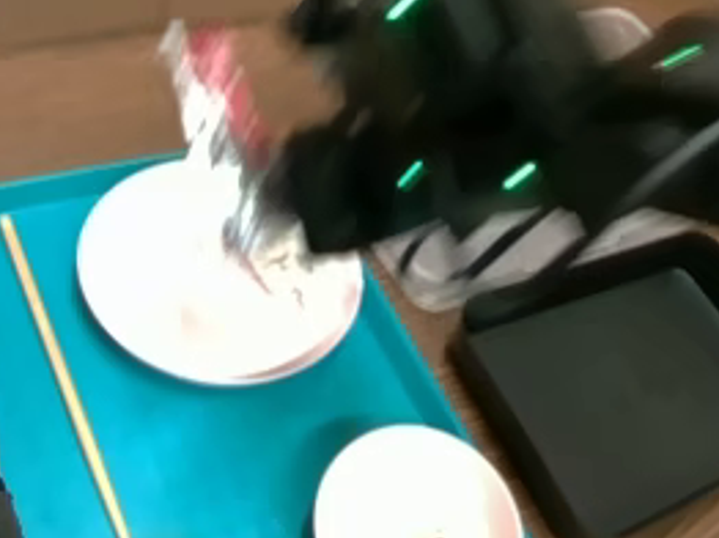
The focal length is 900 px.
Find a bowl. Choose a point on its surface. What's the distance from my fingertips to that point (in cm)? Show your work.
Where the fingertips would meet: pixel (437, 520), depth ≈ 9.5 cm
Bowl: pixel (410, 492), depth ≈ 52.8 cm
Forward = object depth − fingertip depth = 52.8 − 9.5 = 43.3 cm
Right of the fingertips ≈ -2.0 cm
Down from the fingertips ≈ 13.7 cm
Total distance = √(forward² + right² + down²) = √(43.3² + (-2.0)² + 13.7²) = 45.5 cm
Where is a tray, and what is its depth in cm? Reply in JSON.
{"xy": [215, 451], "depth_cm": 52.9}
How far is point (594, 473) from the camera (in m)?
0.60
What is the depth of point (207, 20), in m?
0.78
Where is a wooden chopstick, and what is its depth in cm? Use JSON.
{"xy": [9, 229], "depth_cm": 58.0}
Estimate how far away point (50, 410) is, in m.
0.51
